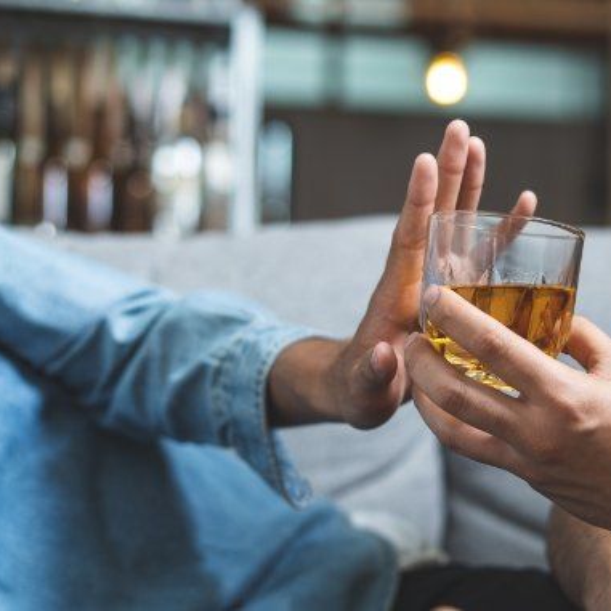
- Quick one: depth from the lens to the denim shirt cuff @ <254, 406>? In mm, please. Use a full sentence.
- Relative to the camera, the denim shirt cuff @ <254, 406> sits at a depth of 1284 millimetres.
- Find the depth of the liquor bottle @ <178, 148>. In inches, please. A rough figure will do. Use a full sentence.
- Along the camera's viewing axis, the liquor bottle @ <178, 148> is 95 inches out.
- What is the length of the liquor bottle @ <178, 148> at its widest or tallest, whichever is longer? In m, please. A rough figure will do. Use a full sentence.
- A ruler laid along the liquor bottle @ <178, 148> would read about 0.26 metres.
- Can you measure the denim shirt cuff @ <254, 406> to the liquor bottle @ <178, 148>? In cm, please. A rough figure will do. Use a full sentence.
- The 3D distance between the denim shirt cuff @ <254, 406> and the liquor bottle @ <178, 148> comes to 117 centimetres.
